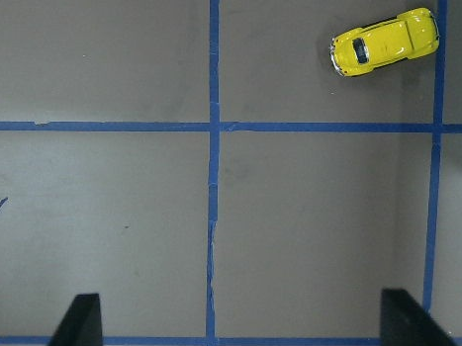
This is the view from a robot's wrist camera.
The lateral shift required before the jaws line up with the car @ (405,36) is 0.183 m to the right.
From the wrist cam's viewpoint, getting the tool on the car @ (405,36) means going up.
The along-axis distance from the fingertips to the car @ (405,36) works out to 0.298 m.
